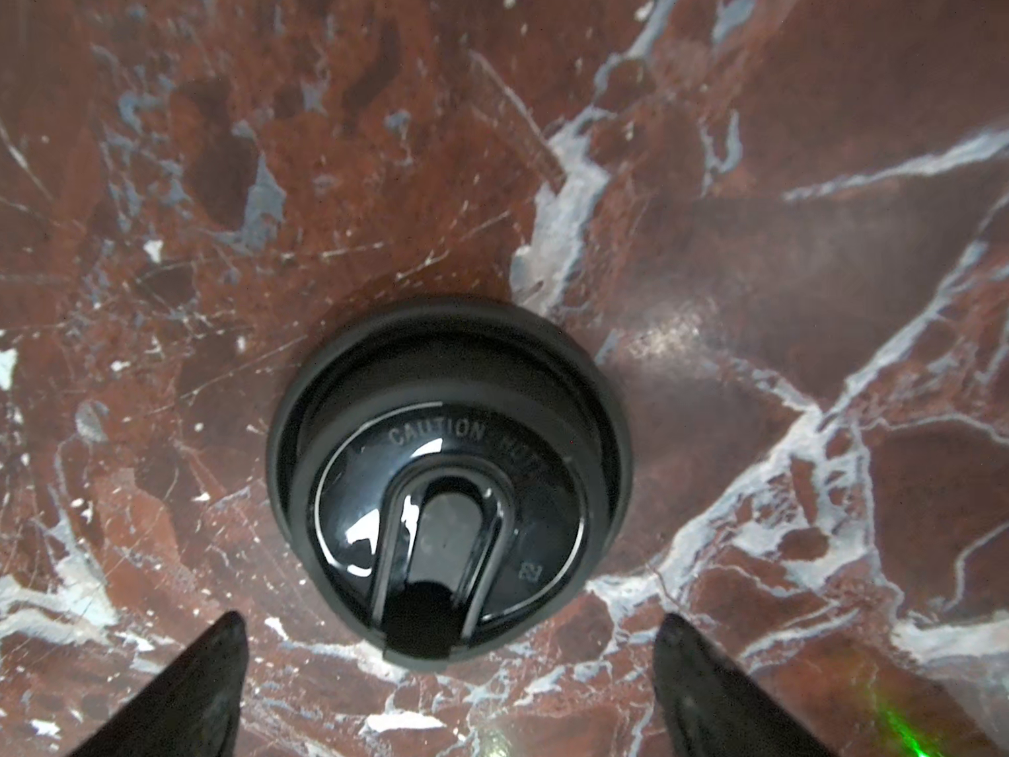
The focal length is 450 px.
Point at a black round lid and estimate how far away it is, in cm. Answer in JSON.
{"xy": [450, 442], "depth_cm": 9.3}
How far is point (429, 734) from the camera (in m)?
0.162
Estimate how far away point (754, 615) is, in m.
0.136
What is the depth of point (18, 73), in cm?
8.4
